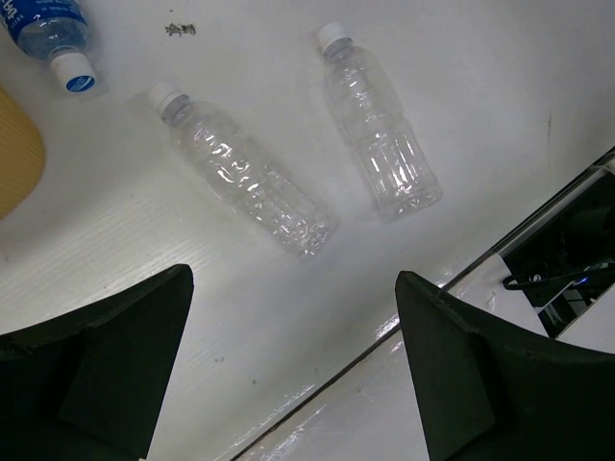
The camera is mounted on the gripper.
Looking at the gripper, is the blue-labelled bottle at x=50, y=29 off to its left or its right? left
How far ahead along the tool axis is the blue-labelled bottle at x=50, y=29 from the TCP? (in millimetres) 252 millimetres
